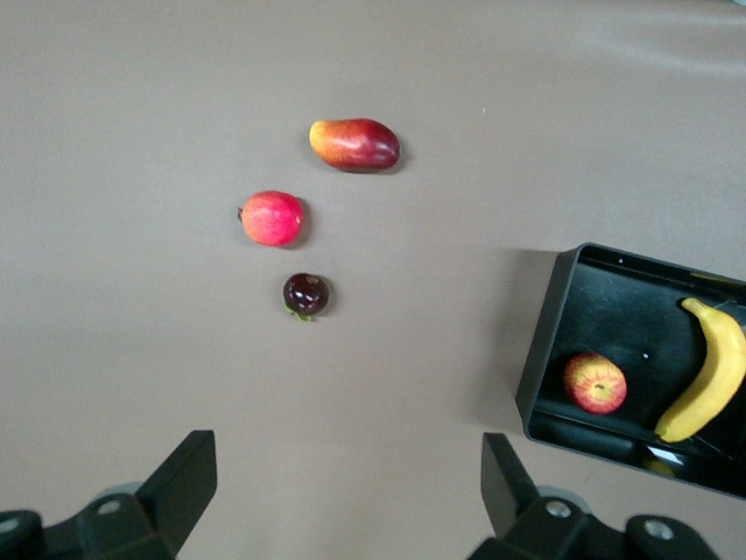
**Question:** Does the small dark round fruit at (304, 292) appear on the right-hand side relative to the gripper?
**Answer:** no

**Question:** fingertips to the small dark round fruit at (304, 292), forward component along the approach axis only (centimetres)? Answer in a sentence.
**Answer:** In the pointing direction, the distance still to close between the jaws and the small dark round fruit at (304, 292) is 43.6 centimetres.

